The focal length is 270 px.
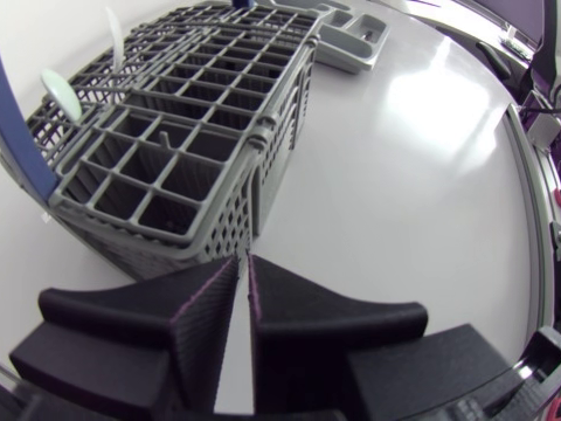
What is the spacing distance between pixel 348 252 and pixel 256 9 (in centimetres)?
22.2

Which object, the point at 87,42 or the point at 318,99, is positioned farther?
the point at 87,42

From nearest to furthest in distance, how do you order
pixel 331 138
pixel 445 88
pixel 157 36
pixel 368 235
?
1. pixel 157 36
2. pixel 368 235
3. pixel 331 138
4. pixel 445 88

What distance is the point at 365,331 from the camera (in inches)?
1.58

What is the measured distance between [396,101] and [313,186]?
8.12 inches

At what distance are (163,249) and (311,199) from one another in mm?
160

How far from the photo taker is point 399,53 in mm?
424

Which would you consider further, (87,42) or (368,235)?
(87,42)

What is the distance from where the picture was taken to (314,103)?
301mm

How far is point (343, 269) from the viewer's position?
0.650 feet

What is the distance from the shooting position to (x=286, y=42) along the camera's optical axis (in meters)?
0.163

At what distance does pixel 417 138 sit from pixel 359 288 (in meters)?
0.203

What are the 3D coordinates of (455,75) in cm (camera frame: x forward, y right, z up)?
(41.4, 37.5, 26.9)

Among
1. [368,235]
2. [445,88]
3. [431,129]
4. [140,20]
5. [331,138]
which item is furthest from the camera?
[140,20]

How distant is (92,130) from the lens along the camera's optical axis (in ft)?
0.316

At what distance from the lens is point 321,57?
342mm

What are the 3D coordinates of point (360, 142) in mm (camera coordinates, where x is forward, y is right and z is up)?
(271, 88, 72)

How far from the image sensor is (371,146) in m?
0.269

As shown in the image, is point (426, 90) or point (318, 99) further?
point (426, 90)

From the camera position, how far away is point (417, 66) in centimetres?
40.3

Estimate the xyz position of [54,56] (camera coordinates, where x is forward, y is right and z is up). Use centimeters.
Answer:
(34.1, -48.5, 32.7)

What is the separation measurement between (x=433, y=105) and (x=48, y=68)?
2.445 feet

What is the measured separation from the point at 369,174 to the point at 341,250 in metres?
0.088
